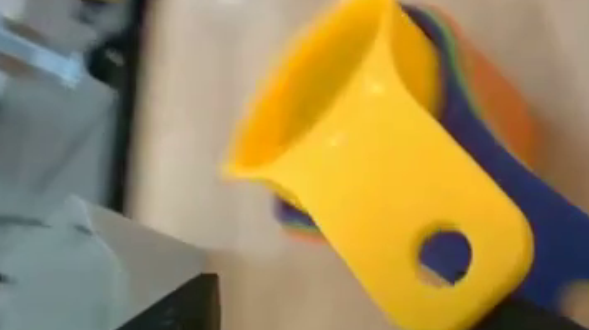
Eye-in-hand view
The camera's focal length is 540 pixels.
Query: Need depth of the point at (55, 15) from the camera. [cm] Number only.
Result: 461.2
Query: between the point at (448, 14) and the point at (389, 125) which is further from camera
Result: point at (448, 14)
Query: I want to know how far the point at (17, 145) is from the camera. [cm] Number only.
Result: 483.0
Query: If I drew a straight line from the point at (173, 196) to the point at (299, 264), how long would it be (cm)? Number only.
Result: 16.4
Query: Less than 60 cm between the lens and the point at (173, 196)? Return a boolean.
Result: true
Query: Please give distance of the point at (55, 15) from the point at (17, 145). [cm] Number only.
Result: 120.2
